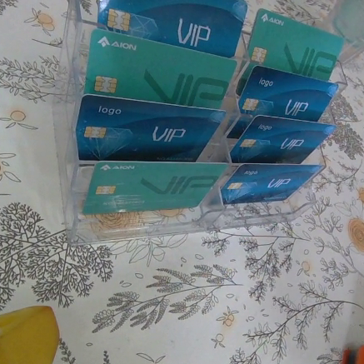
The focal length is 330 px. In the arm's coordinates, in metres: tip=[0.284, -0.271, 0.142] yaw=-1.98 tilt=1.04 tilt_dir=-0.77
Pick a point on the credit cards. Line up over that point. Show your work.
Credit cards: at (151, 133)
Where the gripper would land: (109, 345)
Error right in the image ≈ -0.005 m, after correcting for the viewing angle (in raw pixels, the point is right of the landing spot)
Error up in the image ≈ 0.113 m
Image right, in the arm's axes = (cos(yaw), sin(yaw)) = (cos(-1.98), sin(-1.98)) = (-0.398, -0.917)
Image up, in the arm's axes = (-sin(yaw), cos(yaw)) = (0.917, -0.398)
Move = error right × image right + error up × image up = -0.005 × (-0.398, -0.917) + 0.113 × (0.917, -0.398) = (0.106, -0.040) m
New position = tip + move = (0.284, -0.271) + (0.106, -0.040) = (0.390, -0.311) m
Distance to move = √(0.106² + (-0.040)²) = 0.113 m
Lined up before moving (within 0.02 m)? 0.113 ≥ 0.02, so no
